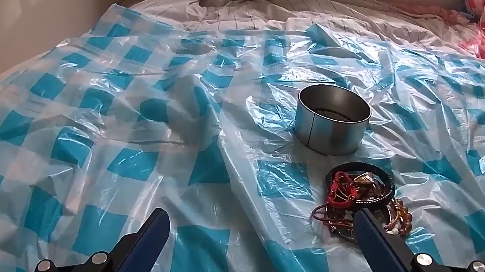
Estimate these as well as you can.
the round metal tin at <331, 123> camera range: 252 mm.
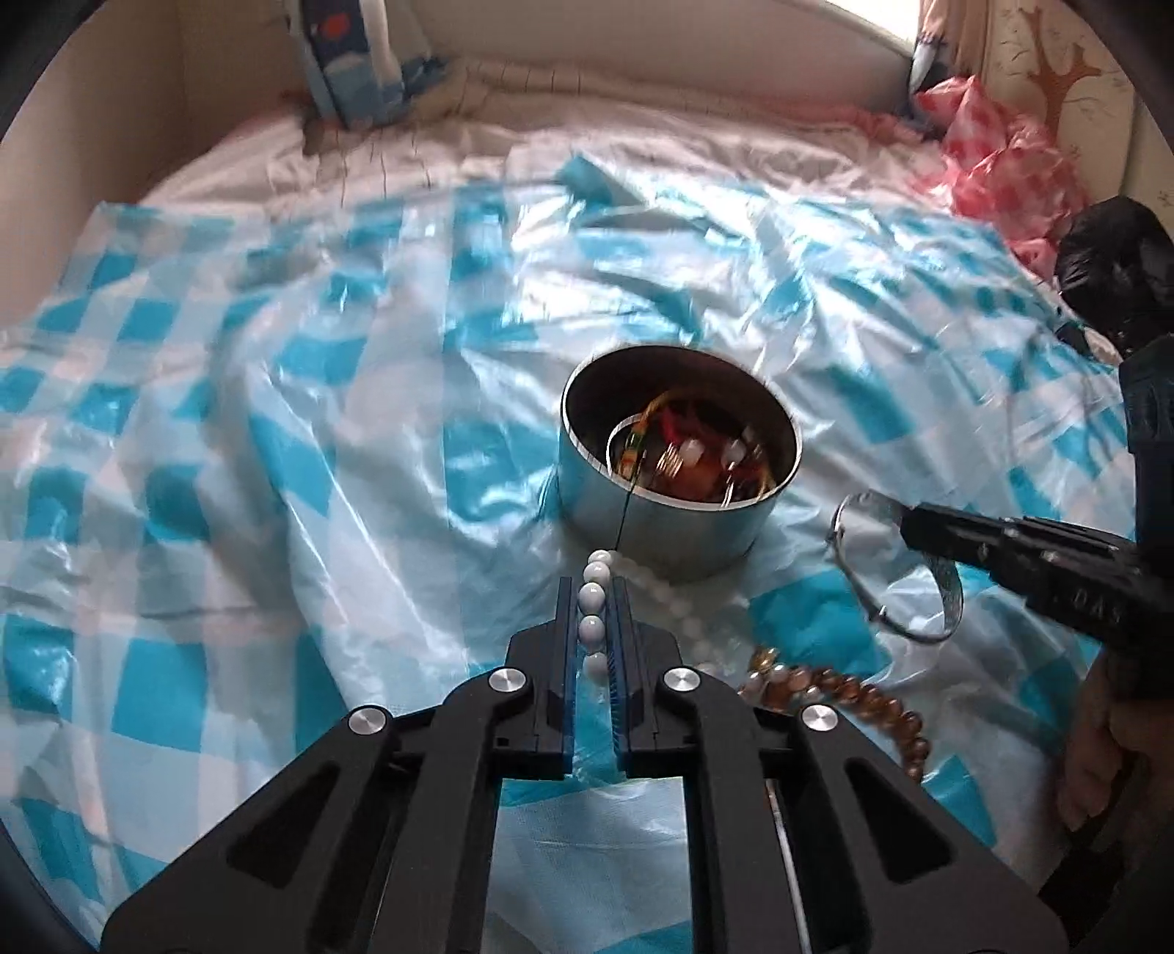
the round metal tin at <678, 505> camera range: 146 mm.
